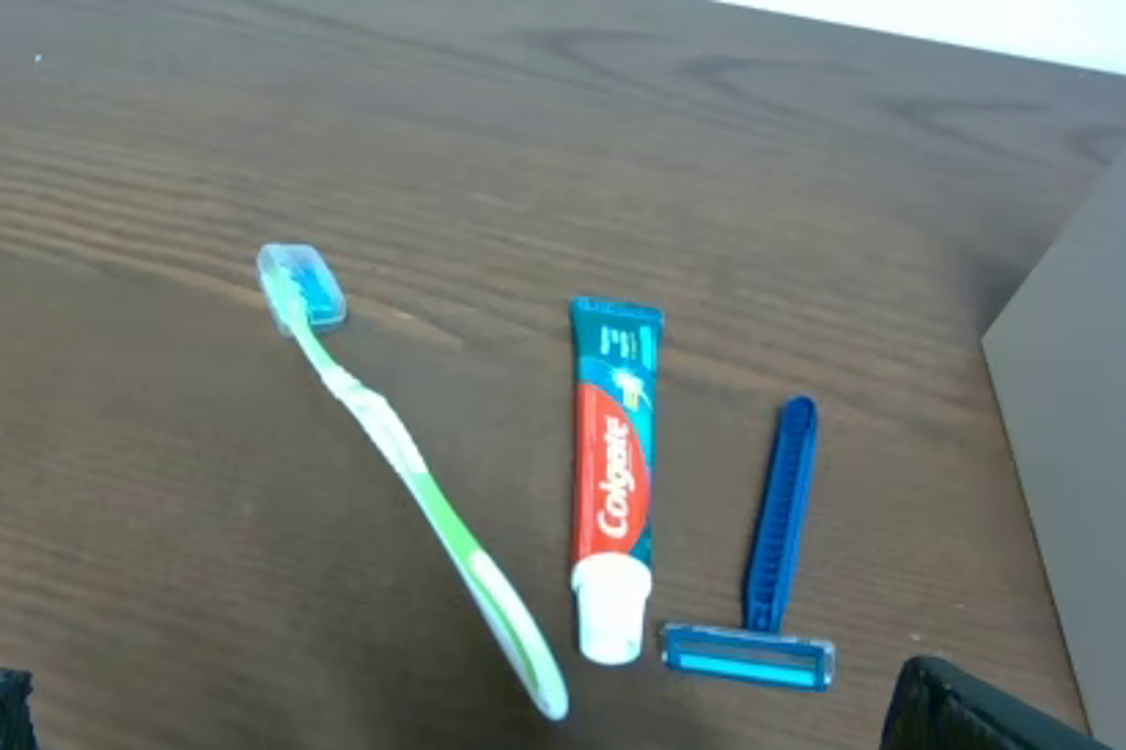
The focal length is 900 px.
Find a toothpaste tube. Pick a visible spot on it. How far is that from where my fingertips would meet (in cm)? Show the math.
Where the fingertips would meet: pixel (434, 713), depth ≈ 9.5 cm
Toothpaste tube: pixel (616, 328), depth ≈ 32.2 cm
Ahead = object depth - fingertip depth = 32.2 - 9.5 = 22.7 cm
Right of the fingertips ≈ 6.3 cm
Down from the fingertips ≈ -5.9 cm
Total distance = √(ahead² + right² + down²) = √(22.7² + 6.3² + (-5.9)²) = 24.3 cm
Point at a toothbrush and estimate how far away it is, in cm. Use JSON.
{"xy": [300, 284], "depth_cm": 31.8}
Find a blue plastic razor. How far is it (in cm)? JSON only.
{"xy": [751, 655], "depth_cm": 24.2}
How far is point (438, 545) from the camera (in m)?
0.264
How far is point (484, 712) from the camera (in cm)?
23.0
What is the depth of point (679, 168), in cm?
41.6
